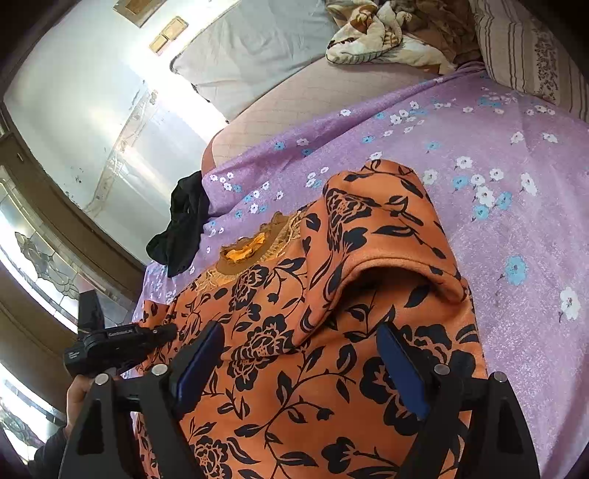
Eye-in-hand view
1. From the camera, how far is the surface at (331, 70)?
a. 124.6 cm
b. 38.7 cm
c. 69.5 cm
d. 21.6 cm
b.
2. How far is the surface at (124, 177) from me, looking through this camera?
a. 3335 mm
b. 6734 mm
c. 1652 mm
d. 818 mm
d.
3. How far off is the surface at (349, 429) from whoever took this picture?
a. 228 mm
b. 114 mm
b.
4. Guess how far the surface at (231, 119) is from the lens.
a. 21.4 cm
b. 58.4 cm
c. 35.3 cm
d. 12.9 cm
b.
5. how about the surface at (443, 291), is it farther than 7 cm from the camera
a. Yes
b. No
a.
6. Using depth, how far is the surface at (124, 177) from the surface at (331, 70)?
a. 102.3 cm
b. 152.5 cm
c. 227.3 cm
a.
